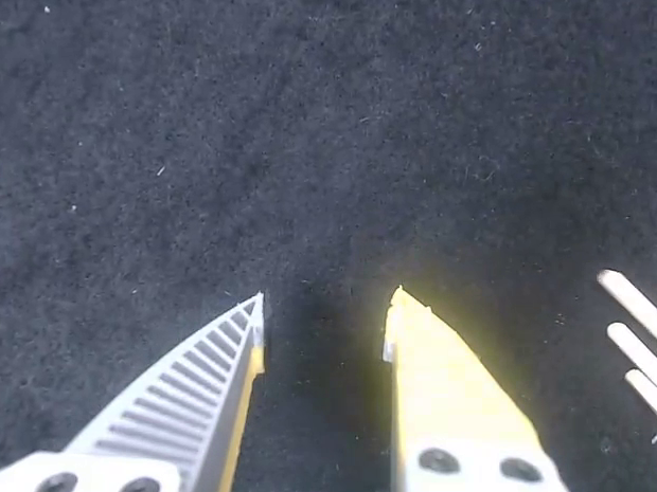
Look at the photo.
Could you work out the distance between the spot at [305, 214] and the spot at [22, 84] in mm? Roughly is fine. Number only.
89
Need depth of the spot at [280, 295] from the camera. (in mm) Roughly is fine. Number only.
144
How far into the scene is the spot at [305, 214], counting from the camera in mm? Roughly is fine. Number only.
144
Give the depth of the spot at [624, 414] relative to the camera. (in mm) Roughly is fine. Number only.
156
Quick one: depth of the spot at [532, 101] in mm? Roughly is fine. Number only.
151
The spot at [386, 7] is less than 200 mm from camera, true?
Yes.
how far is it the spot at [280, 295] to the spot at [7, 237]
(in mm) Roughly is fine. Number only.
80
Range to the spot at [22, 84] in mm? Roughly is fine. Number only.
136
